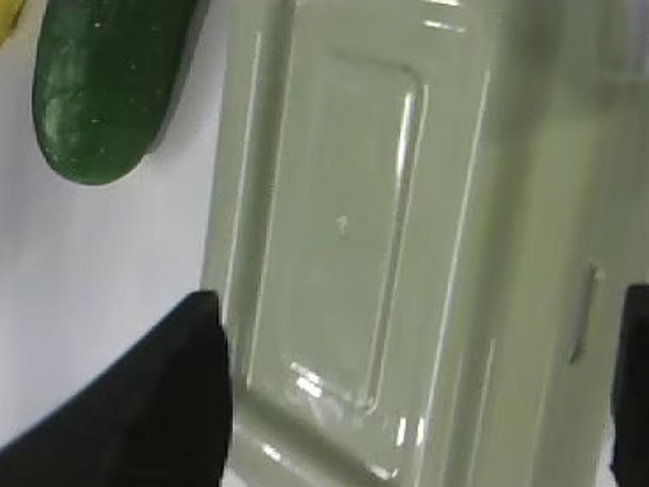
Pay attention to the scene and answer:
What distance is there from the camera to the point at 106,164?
1.061 feet

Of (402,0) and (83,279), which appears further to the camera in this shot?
(83,279)

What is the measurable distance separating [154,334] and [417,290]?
2.80 inches

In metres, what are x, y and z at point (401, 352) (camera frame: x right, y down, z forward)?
(0.015, 0.021, 0.174)

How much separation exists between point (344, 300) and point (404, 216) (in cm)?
2.6

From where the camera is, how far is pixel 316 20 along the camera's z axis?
18.2 cm

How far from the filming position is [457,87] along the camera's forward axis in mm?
156

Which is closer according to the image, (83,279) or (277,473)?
(277,473)

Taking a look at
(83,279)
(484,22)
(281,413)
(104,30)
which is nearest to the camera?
(484,22)

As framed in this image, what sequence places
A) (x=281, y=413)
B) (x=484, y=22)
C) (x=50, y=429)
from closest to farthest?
(x=50, y=429), (x=484, y=22), (x=281, y=413)

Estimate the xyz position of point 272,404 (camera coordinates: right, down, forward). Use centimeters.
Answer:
(-1.2, 3.7, 20.6)

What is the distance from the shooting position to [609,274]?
160 millimetres

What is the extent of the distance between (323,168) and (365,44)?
0.029m

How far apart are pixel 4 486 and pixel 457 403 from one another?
0.101 m

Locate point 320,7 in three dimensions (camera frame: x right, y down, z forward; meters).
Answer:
(-0.001, -0.050, 0.181)

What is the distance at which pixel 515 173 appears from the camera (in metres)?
0.150

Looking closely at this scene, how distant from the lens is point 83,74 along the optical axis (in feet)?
0.984

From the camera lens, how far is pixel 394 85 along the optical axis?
0.167m

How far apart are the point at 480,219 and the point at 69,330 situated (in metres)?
0.289

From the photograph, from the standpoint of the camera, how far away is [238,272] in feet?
0.690

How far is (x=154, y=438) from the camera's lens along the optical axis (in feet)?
0.315

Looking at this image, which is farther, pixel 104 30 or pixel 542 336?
pixel 104 30

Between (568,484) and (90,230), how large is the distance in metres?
0.264
